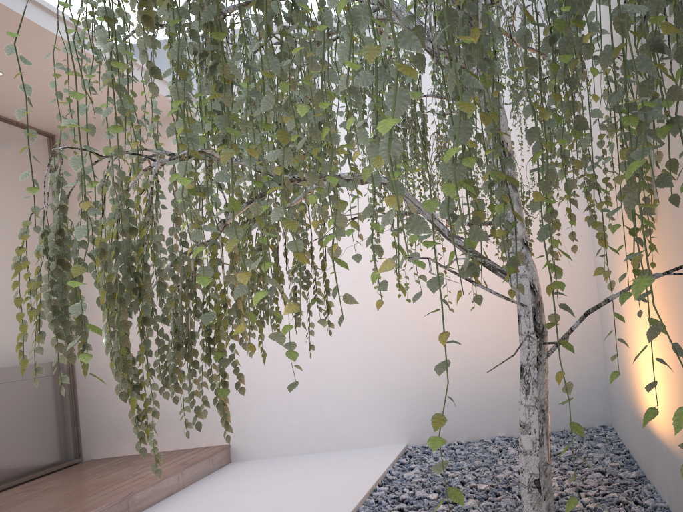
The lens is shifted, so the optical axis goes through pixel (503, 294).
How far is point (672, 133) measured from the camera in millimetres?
938

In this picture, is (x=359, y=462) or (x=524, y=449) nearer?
(x=524, y=449)

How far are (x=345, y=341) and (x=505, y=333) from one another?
1174 millimetres

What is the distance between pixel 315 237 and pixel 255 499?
1.85 meters

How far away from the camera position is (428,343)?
13.4 feet

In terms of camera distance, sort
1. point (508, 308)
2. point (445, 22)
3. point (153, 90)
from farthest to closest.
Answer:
1. point (508, 308)
2. point (153, 90)
3. point (445, 22)

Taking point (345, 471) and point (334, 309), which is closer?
point (345, 471)

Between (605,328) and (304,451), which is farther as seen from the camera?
(304,451)

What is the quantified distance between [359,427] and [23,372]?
2.95 metres

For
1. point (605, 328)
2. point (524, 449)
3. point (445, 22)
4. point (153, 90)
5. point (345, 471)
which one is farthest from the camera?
point (605, 328)

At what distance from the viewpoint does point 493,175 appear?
39.6 inches

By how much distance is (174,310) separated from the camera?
1384 mm

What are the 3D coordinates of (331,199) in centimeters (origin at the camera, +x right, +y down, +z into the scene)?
(-23, -13, 77)

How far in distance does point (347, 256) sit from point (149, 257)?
9.80 feet

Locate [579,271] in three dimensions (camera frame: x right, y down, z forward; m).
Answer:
(0.57, -0.16, 4.03)

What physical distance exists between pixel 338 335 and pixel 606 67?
3575 mm

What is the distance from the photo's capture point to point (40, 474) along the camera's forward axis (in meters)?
3.82

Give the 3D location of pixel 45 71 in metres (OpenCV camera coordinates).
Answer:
(-2.69, -1.30, 3.28)

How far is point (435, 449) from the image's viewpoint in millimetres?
838

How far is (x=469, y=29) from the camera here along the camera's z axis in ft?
2.39

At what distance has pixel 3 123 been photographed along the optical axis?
3.81 m

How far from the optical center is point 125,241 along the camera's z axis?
1.12m

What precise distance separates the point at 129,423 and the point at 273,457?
1125 mm
